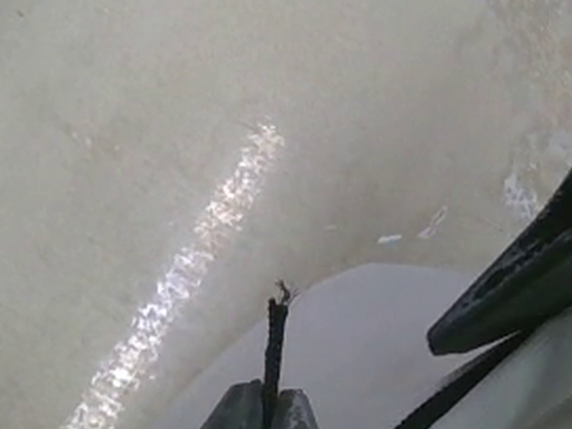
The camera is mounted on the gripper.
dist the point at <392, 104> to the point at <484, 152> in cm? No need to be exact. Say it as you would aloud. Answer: Four centimetres.
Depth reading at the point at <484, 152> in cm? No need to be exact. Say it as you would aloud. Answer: Thirty-three centimetres.
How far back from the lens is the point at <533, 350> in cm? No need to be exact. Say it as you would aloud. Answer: Fifteen centimetres.
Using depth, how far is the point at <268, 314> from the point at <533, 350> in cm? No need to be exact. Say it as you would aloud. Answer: Fifteen centimetres.
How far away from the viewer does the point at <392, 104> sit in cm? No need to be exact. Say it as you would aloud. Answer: Thirty-three centimetres.
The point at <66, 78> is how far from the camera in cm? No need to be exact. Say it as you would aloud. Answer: Thirty-one centimetres.
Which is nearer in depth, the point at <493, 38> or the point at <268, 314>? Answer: The point at <268, 314>.
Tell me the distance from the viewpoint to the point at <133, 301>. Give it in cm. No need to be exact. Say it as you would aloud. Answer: Twenty-nine centimetres.
